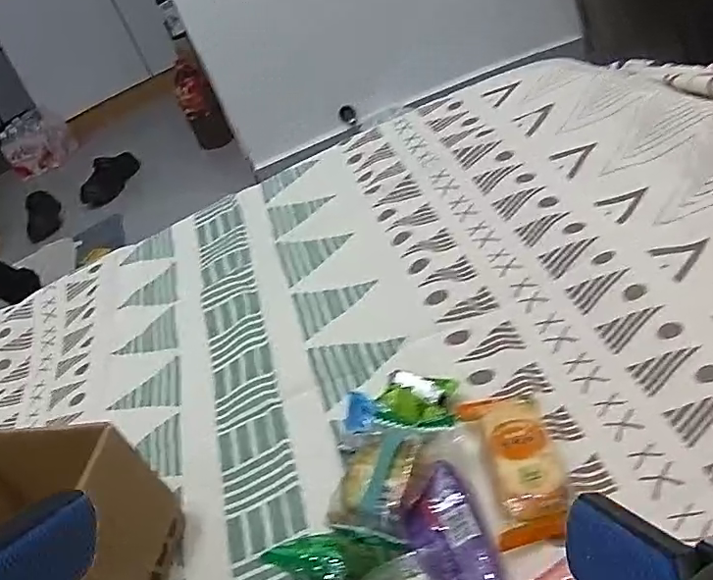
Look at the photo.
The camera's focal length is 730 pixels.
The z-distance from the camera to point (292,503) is 439mm.
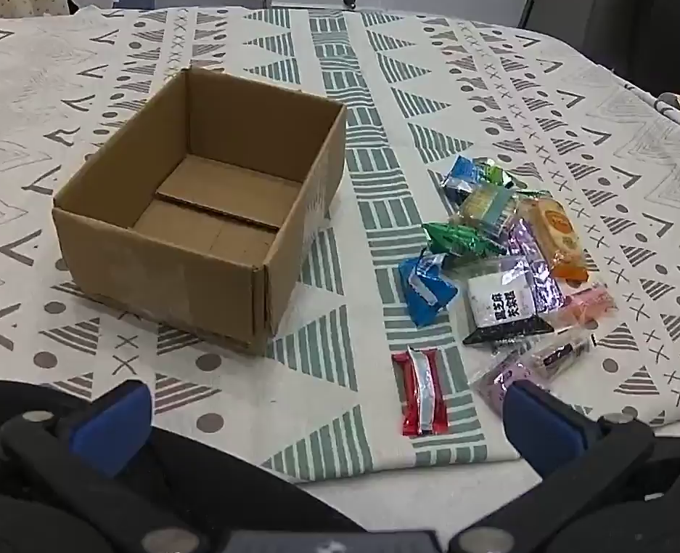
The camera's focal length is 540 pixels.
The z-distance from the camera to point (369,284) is 435mm.
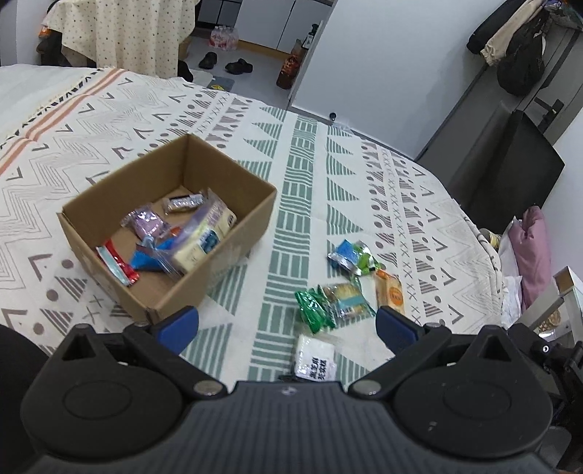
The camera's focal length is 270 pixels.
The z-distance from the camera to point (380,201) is 540mm.
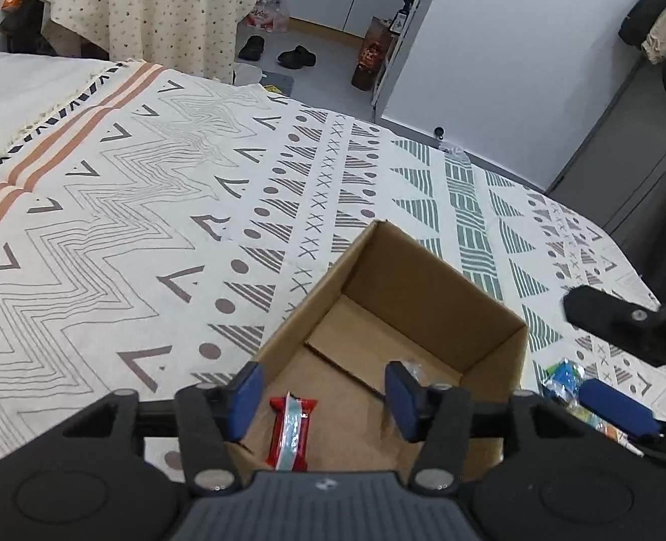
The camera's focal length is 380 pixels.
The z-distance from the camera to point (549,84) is 1237mm.
